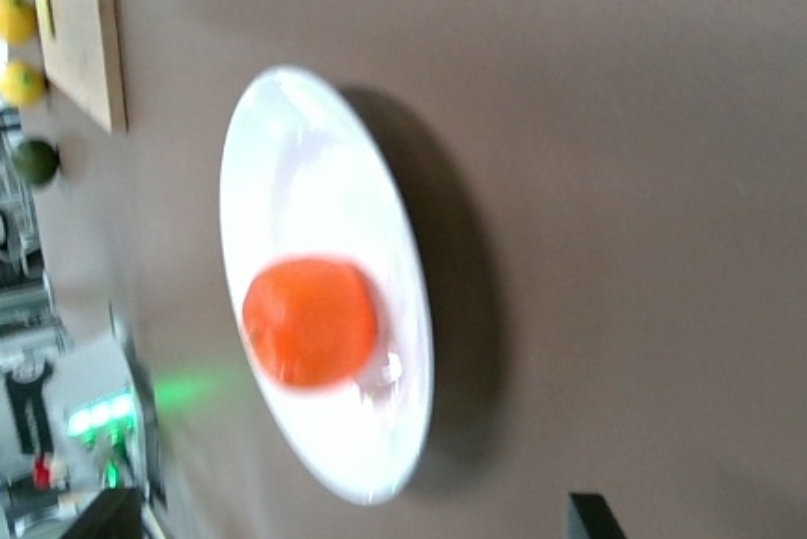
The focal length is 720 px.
If the robot picked up the orange at <310, 316>, it would carry it to the cutting board at <81, 41> by moving it to the left in the frame.
In this picture, the plate at <310, 187> is positioned, with respect to the cutting board at <81, 41>, to the right.
Relative to the cutting board at <81, 41>, the orange at <310, 316> in camera depth is closer.
Pushing the cutting board at <81, 41> to the plate at <310, 187> moves it, in depth from the camera, closer
Sliding the plate at <310, 187> over to the orange at <310, 316> would move it in the image in this vertical direction: down.
